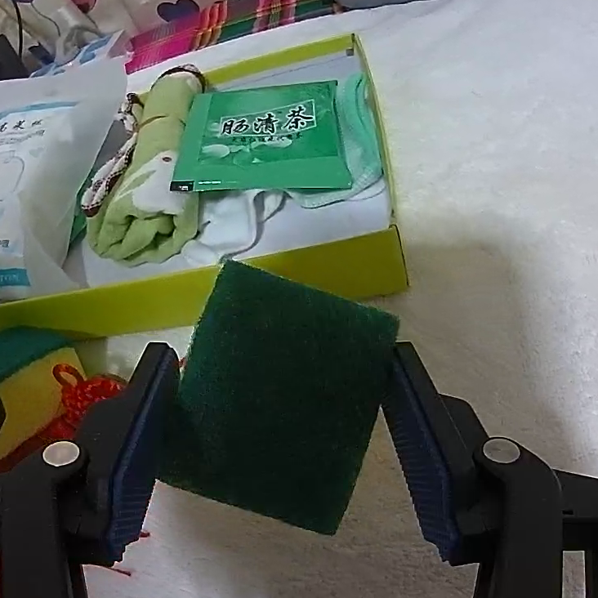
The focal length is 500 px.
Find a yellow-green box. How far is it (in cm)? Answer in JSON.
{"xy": [357, 268], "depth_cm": 16.6}
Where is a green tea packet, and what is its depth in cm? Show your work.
Position in the image: (266, 136)
Endpoints: (183, 137), (341, 135)
Span in the image = √((341 - 183)² + (137 - 135)²) = 158 px
True span ≈ 7.1 cm
Depth = focal length · true span / span in the image = 500 · 7.1 / 158 = 22.5 cm
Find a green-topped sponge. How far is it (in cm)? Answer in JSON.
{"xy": [288, 368], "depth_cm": 10.8}
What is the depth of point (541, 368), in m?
0.139
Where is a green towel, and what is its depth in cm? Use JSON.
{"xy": [144, 220], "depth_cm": 20.5}
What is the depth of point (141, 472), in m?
0.081
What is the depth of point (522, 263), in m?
0.168
